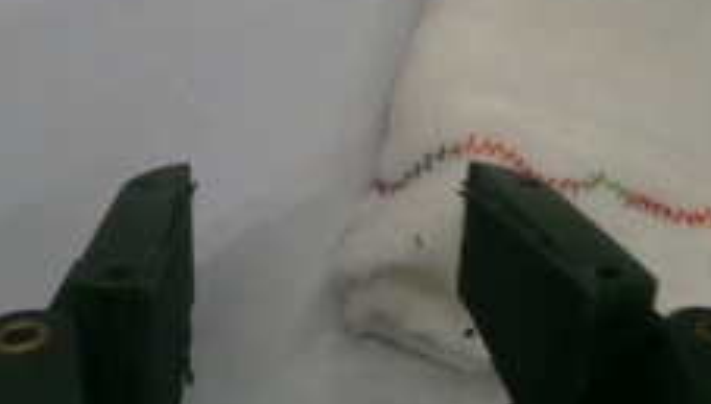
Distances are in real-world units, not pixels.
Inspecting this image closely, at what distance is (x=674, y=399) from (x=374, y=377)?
69mm

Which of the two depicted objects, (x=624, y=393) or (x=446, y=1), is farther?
(x=446, y=1)

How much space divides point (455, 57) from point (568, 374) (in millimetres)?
94

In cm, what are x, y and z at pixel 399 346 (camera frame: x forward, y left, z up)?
(13.5, -0.8, -2.8)

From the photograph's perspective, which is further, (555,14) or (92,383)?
(555,14)

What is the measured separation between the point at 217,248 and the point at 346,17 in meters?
0.074

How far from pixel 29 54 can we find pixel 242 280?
2.76 inches

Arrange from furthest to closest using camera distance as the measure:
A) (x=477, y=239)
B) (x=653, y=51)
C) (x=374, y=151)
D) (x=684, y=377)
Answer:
1. (x=653, y=51)
2. (x=374, y=151)
3. (x=477, y=239)
4. (x=684, y=377)

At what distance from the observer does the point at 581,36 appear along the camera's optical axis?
0.569ft

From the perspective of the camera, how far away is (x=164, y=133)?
0.467 feet

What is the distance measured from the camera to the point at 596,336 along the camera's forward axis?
74 mm

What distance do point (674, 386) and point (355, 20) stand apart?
0.127m

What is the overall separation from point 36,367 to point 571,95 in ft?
0.440

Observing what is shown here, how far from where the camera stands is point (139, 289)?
0.067 metres

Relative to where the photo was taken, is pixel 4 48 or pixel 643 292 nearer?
pixel 643 292

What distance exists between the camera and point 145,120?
0.142 metres

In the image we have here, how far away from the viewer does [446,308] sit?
119 mm

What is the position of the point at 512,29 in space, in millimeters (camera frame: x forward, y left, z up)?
(167, -36, 41)

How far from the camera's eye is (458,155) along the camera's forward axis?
13.0 cm

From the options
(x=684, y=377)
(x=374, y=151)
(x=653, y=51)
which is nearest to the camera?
(x=684, y=377)

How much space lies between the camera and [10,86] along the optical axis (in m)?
0.137

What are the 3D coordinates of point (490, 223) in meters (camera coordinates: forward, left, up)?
(0.093, -0.017, -0.003)

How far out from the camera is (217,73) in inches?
6.07
